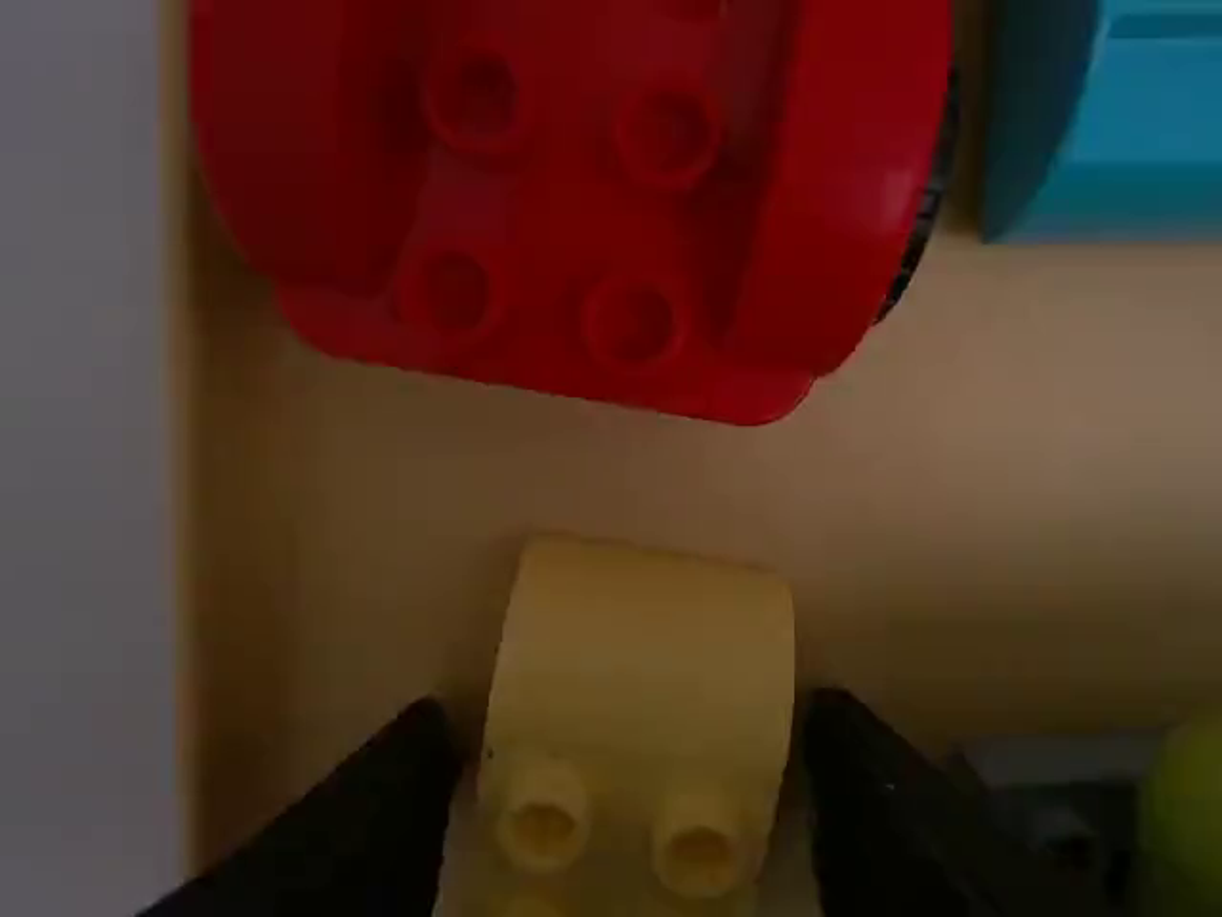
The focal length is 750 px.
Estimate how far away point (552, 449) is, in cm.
9.0
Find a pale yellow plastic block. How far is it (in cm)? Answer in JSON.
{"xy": [640, 660], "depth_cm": 7.9}
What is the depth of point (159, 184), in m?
0.087
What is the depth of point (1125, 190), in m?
0.068
